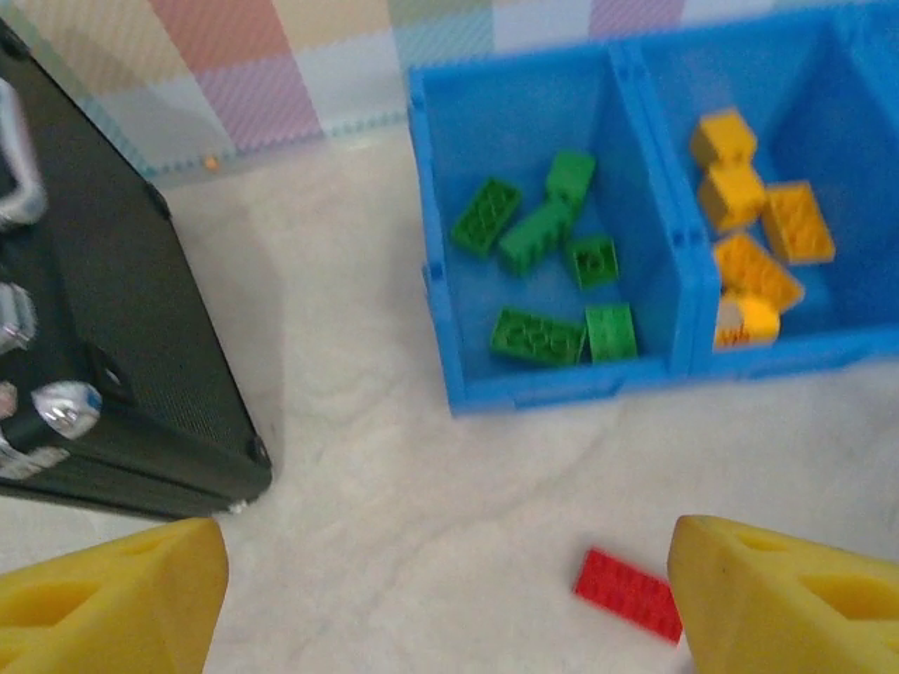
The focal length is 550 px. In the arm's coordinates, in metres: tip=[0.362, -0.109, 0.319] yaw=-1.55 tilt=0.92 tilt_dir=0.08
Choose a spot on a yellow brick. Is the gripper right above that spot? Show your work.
Yellow brick: at (797, 232)
Where the gripper would land: (478, 595)
Gap right in the image ≈ 0.248 m
Gap up in the image ≈ 0.241 m
Image right, in the arm's axes = (cos(yaw), sin(yaw)) = (cos(-1.55), sin(-1.55)) = (0.021, -1.000)
Image up, in the arm's axes = (-sin(yaw), cos(yaw)) = (1.000, 0.021)
Move = gap right * image right + gap up * image up = 0.248 * (0.021, -1.000) + 0.241 * (1.000, 0.021) = (0.246, -0.243) m
Goal = tip + move = (0.362, -0.109) + (0.246, -0.243) = (0.608, -0.352) m
Distance to move = sqrt(0.246^2 + (-0.243)^2) = 0.346 m
Lined up (within 0.02 m)? 0.346 >= 0.02, so no
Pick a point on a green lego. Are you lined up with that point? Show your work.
Green lego: at (492, 209)
Where the gripper would land: (478, 595)
Gap right in the image ≈ 0.022 m
Gap up in the image ≈ 0.282 m
Image right, in the arm's axes = (cos(yaw), sin(yaw)) = (cos(-1.55), sin(-1.55)) = (0.021, -1.000)
Image up, in the arm's axes = (-sin(yaw), cos(yaw)) = (1.000, 0.021)
Move = gap right * image right + gap up * image up = 0.022 * (0.021, -1.000) + 0.282 * (1.000, 0.021) = (0.282, -0.016) m
Goal = tip + move = (0.362, -0.109) + (0.282, -0.016) = (0.644, -0.125) m
Distance to move = sqrt(0.282^2 + (-0.016)^2) = 0.282 m
Lined up (within 0.02 m)? 0.282 >= 0.02, so no
